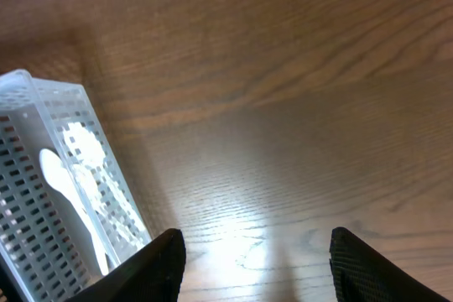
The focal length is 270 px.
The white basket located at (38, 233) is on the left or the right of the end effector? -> Left
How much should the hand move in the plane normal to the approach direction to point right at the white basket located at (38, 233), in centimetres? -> Left: 27.0 cm, down: 16.5 cm
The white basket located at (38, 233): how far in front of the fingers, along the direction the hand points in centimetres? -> Approx. 19.0 cm
